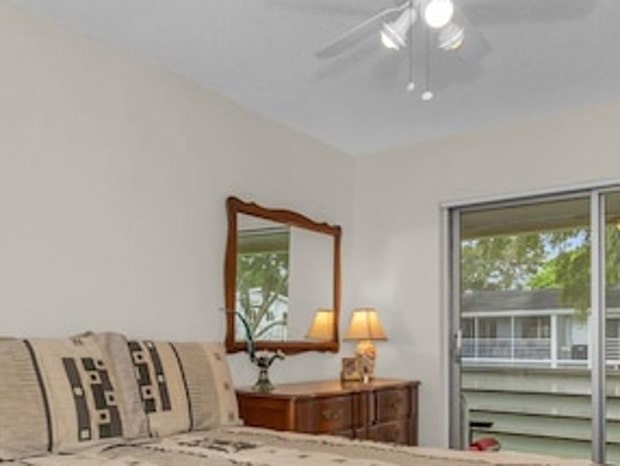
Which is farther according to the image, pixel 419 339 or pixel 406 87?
pixel 419 339

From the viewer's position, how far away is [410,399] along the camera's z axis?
4.13 meters

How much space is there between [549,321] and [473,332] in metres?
0.51

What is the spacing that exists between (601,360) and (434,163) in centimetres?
166

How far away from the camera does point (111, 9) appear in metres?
2.88

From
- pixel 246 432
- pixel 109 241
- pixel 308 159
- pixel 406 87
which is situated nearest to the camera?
pixel 246 432

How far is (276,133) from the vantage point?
415cm

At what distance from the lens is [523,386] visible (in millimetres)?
4124

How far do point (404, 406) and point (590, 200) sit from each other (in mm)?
1671

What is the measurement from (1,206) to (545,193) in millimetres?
3043

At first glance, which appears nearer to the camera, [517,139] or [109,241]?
[109,241]

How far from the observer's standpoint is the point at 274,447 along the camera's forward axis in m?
2.25

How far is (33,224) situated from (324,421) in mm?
1692

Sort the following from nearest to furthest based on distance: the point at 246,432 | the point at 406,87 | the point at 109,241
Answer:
1. the point at 246,432
2. the point at 109,241
3. the point at 406,87

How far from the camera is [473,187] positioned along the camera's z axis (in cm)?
434

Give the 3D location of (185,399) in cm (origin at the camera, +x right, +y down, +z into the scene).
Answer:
(-51, 69, 262)

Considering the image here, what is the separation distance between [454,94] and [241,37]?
1276 millimetres

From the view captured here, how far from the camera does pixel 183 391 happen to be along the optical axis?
2632 mm

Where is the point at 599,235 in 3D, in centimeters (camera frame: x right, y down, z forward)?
(172, 3, 394)

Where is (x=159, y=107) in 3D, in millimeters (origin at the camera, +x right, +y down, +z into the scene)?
(-743, -594, 3383)

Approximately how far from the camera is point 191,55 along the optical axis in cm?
328

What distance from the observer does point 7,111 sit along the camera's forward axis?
2731 mm
